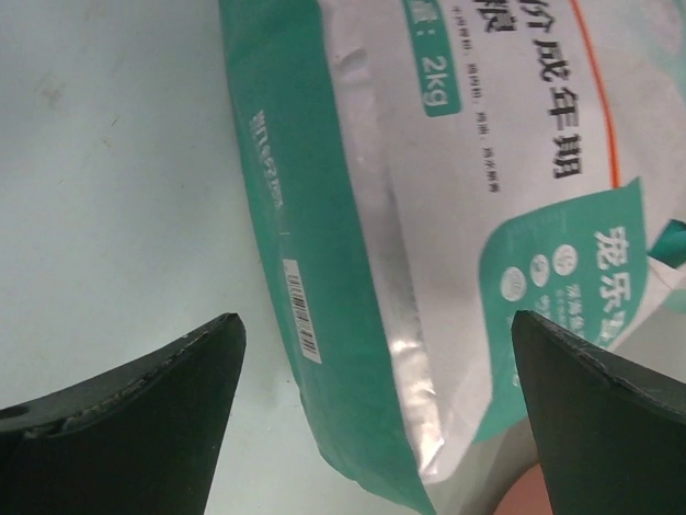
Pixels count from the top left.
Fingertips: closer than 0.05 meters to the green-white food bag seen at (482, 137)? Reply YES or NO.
NO

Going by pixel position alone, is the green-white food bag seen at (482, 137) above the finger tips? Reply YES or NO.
YES

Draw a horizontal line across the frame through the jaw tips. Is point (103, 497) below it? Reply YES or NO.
YES

